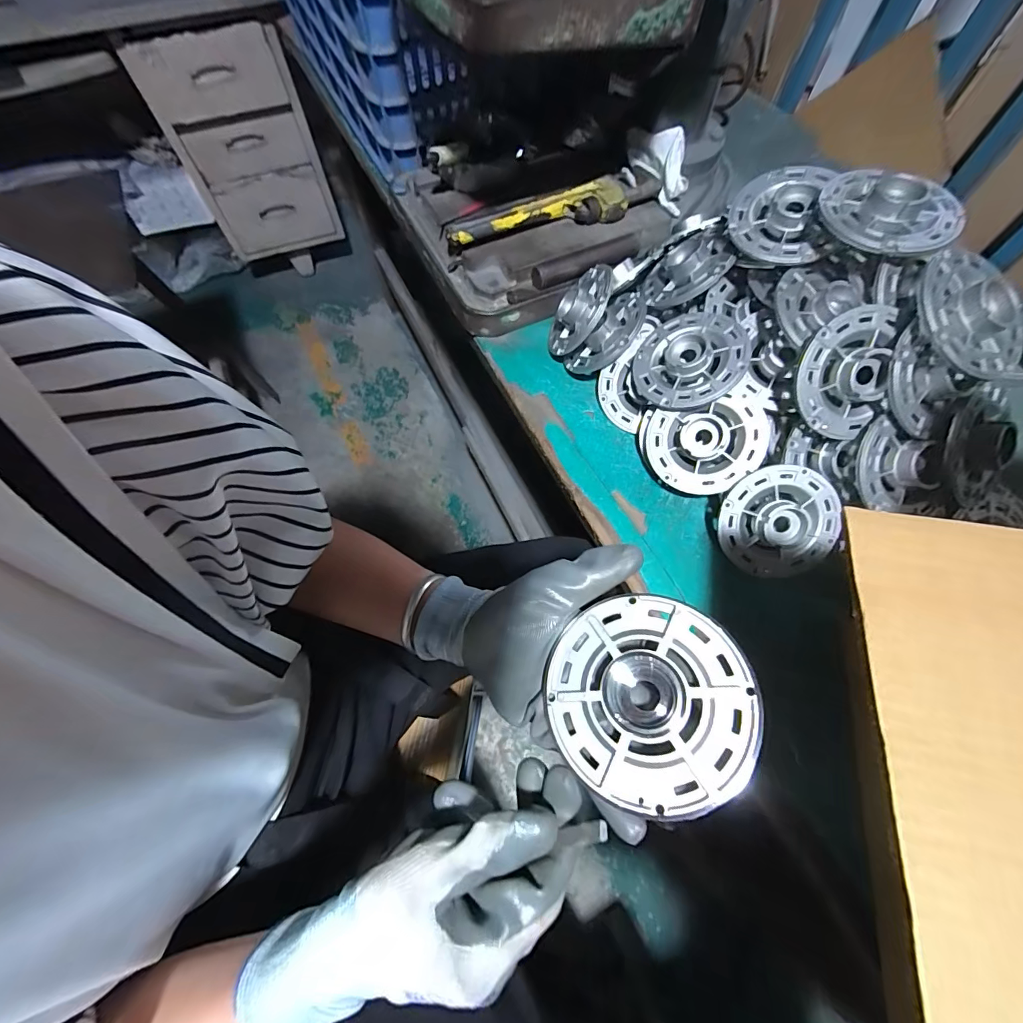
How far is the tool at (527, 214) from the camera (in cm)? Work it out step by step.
Edges: (446, 232), (627, 195)
Physical size across the view ≈ 23.8 cm
Size in the image = √((627 − 446)² + (232 − 195)²) = 185 px
Focal length ≈ 440 px
Distance = focal length × physical size ÷ size in the image = 440 × 23.8 ÷ 185 = 56.6 cm
